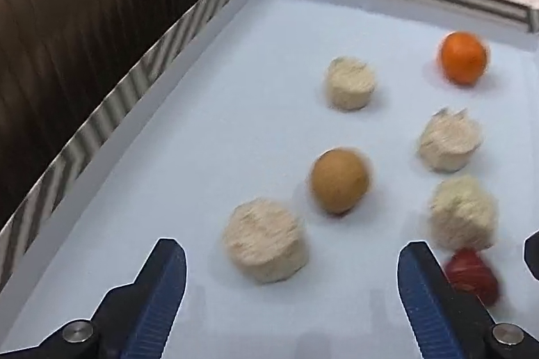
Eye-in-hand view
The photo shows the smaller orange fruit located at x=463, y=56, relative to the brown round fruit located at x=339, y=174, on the right.
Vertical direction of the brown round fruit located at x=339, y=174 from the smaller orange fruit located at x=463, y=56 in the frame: down
